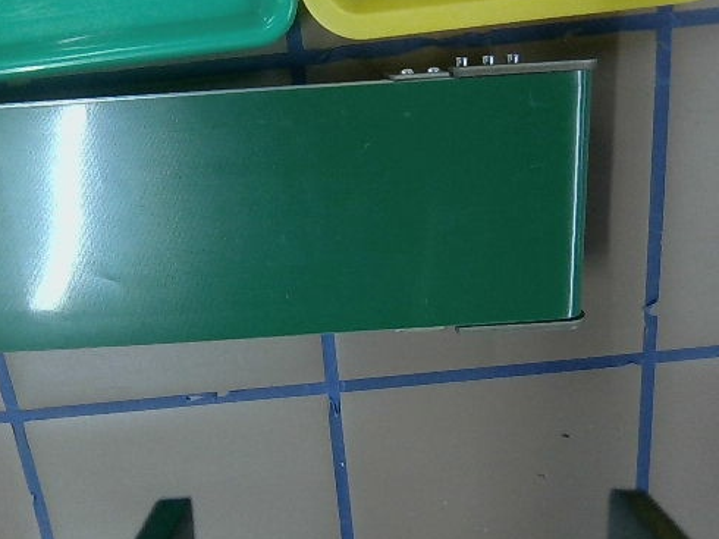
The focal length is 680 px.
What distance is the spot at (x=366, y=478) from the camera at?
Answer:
Depth: 54.4 cm.
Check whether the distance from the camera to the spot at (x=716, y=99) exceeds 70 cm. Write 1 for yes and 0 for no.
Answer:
0
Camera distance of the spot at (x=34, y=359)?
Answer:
Its depth is about 50.4 cm.
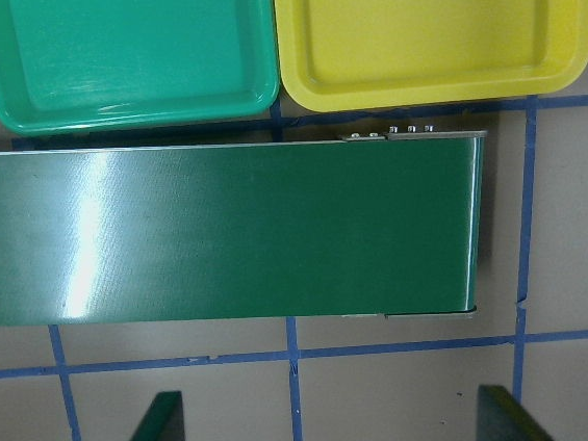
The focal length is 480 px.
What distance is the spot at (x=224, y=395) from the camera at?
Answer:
Depth: 51.9 cm.
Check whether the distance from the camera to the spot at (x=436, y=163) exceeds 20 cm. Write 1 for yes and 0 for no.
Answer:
1
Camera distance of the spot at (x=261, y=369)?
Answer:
Its depth is about 51.2 cm.
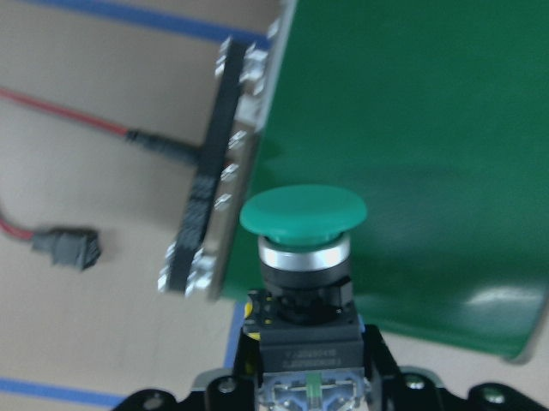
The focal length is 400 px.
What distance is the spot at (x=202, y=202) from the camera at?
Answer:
Depth: 18.4 cm.
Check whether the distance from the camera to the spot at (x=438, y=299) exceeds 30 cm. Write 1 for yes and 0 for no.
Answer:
0
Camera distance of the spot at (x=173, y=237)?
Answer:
Its depth is about 24.9 cm.
